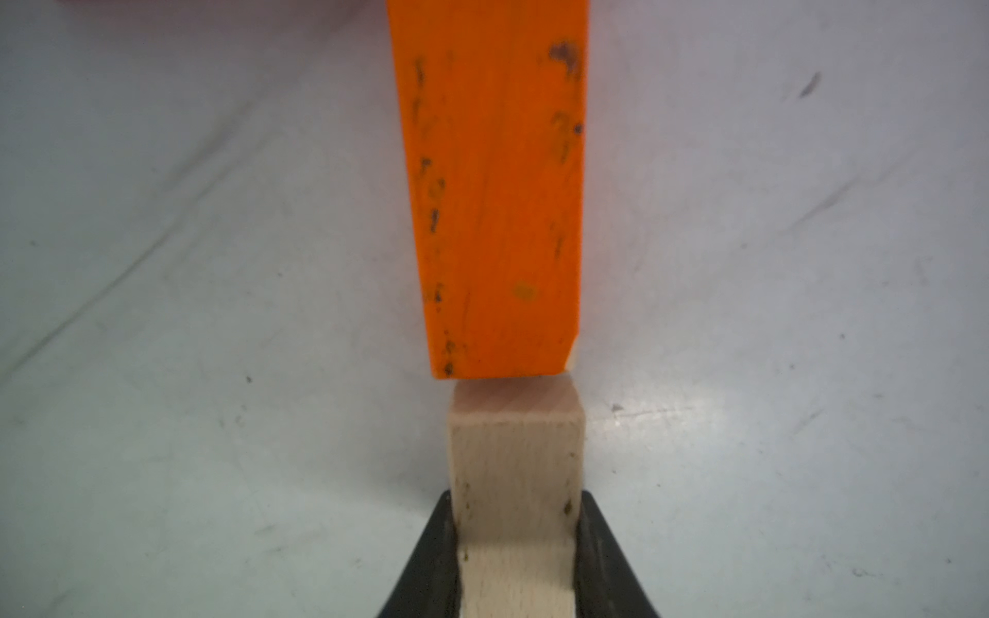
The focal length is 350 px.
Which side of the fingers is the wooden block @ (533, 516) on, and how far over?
From here, 0.5cm right.
